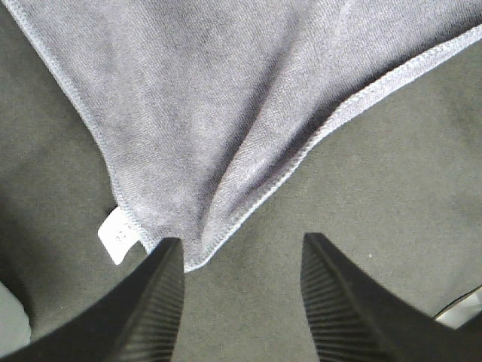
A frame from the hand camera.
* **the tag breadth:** 2 centimeters
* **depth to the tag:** 22 centimeters
